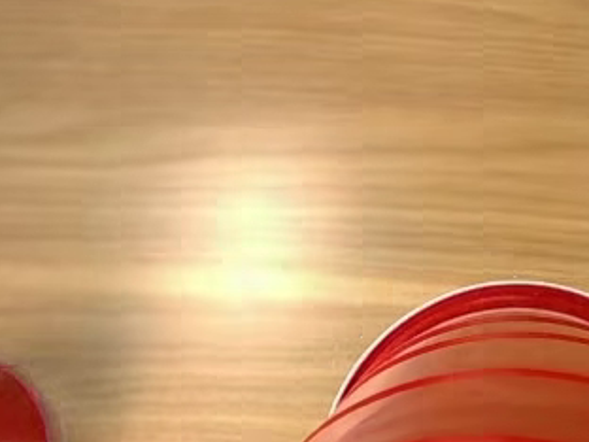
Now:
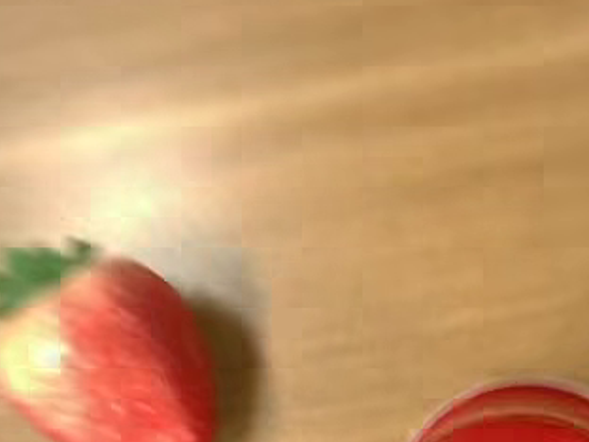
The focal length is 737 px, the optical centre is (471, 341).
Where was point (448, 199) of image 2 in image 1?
out of view
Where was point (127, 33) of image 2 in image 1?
[532, 212]
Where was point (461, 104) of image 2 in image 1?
out of view
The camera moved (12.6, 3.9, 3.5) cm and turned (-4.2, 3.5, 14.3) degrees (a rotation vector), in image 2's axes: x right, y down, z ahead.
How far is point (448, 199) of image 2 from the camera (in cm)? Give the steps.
Match in image 1: out of view, so can't triangulate
Depth by eye: about 26.6 cm
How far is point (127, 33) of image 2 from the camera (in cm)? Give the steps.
Match in image 1: (532, 212)
Lens distortion: small
With the camera's turn undone = (532, 212) rotated by (4.2, -3.5, -14.3) degrees = (447, 151)
Disparity in x = 447 - 127 = 320 px
Pixels from centre = 447 - 471 = -24 px
Depth = (focal length * move right - pixels from centre * move ahead) / disparity = (737 * 12.6 - (-24) * 3.5) / 320 = (9286.2 - (-84)) / 320 = 9370.2 / 320 = 29.3 cm
